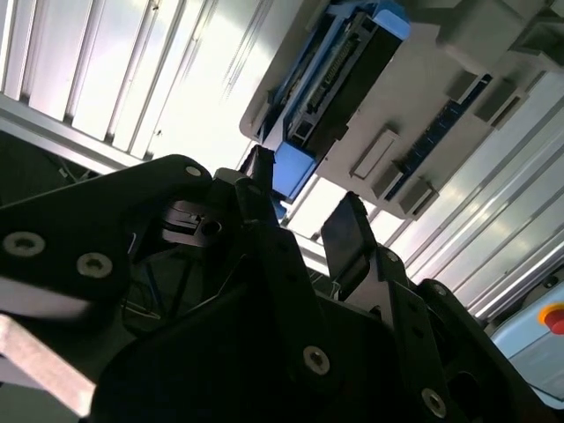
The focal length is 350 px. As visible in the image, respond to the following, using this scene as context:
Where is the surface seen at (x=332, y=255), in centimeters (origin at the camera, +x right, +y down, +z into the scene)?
(2.1, 1.9, 14.3)

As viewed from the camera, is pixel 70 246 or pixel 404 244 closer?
pixel 70 246

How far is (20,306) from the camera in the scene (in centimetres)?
6.1

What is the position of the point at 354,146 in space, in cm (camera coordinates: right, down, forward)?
(7.1, -6.0, 33.5)

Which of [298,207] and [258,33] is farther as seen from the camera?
[298,207]

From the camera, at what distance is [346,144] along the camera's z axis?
333 mm

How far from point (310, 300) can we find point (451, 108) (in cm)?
29.0

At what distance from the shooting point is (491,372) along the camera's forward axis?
93 millimetres

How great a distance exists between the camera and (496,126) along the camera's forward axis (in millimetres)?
304

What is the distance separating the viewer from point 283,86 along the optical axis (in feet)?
0.965

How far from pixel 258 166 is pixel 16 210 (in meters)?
0.083

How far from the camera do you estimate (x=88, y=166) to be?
354mm

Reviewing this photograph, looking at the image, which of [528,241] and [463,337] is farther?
[528,241]

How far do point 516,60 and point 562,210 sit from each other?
0.192 m

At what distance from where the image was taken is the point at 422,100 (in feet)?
1.029

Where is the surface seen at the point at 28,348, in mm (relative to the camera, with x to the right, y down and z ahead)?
(-45, 25, 62)

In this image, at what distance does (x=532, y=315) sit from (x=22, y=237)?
505 millimetres

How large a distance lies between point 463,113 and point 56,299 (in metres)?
0.317

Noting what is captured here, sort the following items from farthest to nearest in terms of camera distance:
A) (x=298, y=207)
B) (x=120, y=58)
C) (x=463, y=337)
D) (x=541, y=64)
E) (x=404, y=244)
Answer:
(x=404, y=244) → (x=298, y=207) → (x=120, y=58) → (x=541, y=64) → (x=463, y=337)

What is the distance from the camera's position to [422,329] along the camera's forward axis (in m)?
0.088

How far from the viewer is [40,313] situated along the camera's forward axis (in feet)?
0.202

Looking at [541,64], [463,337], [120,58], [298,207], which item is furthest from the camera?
[298,207]

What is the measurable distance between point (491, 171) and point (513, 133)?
1.65 inches
